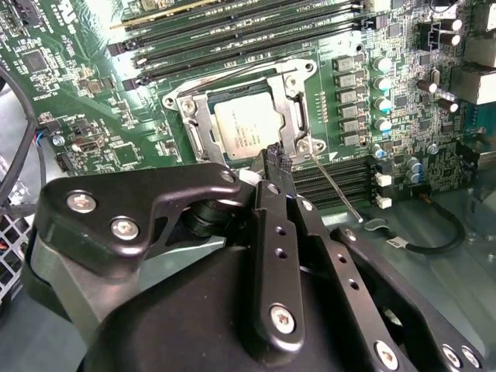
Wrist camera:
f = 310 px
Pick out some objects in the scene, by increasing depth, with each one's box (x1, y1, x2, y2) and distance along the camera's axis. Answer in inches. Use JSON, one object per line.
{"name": "silver cylindrical capacitor", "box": [441, 19, 463, 32], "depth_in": 6.9}
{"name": "silver cylindrical capacitor", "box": [439, 33, 461, 46], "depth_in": 7.0}
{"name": "black cable", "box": [0, 64, 38, 205], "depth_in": 7.1}
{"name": "silver cylindrical capacitor", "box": [373, 57, 393, 73], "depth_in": 7.4}
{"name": "silver cylindrical capacitor", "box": [374, 76, 392, 92], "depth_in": 7.6}
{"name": "metal CPU socket bracket", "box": [163, 59, 326, 165], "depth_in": 7.6}
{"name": "silver cylindrical capacitor", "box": [417, 80, 438, 93], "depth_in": 7.7}
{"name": "black RAM slot", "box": [122, 22, 360, 91], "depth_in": 7.7}
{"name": "black cable", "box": [405, 195, 465, 254], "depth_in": 7.8}
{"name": "silver cylindrical capacitor", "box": [374, 97, 392, 112], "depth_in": 7.8}
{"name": "silver cylindrical capacitor", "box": [437, 98, 459, 113], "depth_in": 7.9}
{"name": "green motherboard", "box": [0, 0, 470, 207], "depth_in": 7.9}
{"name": "silver cylindrical capacitor", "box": [374, 118, 392, 132], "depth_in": 8.1}
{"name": "silver cylindrical capacitor", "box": [370, 144, 386, 159], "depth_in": 8.5}
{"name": "silver cylindrical capacitor", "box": [406, 157, 422, 174], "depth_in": 8.8}
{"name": "silver cylindrical capacitor", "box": [406, 171, 422, 184], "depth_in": 8.9}

